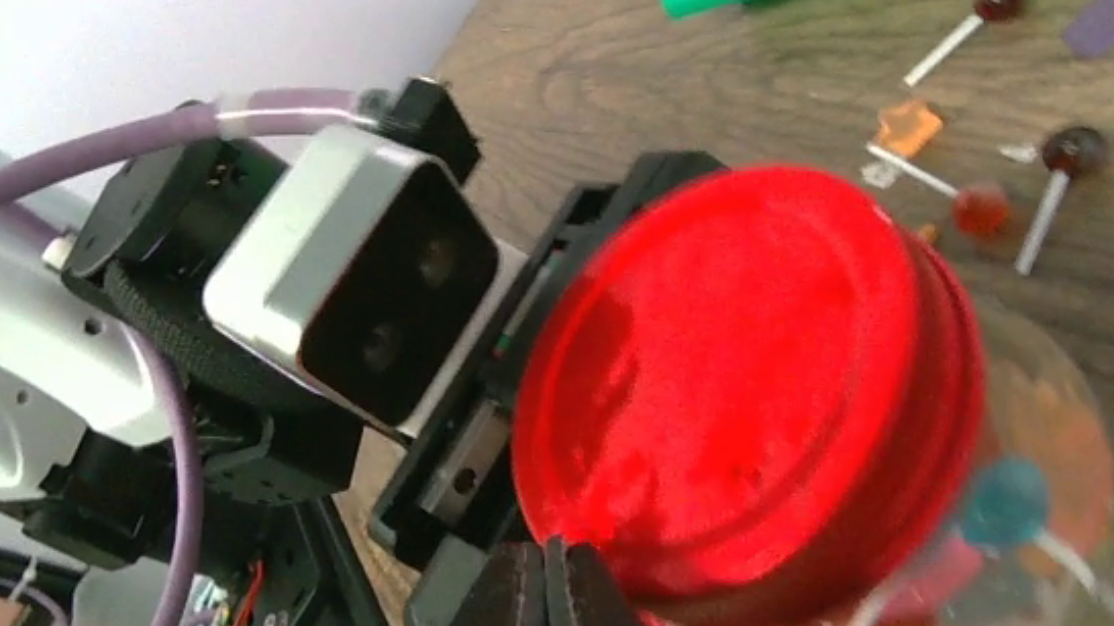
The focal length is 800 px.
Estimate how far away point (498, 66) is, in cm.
58.1
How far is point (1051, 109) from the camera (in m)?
0.231
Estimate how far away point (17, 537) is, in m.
0.712
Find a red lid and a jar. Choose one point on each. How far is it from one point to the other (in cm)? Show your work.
Red lid: pixel (749, 408), depth ≈ 9.4 cm
Jar: pixel (841, 474), depth ≈ 8.3 cm
Offset in the image plane ≈ 0.8 cm
Depth offset = 9.4 - 8.3 = 1.1 cm
Straight-line distance = √(offset in the image plane² + depth offset²) = √(0.8² + 1.1²) = 1.4 cm
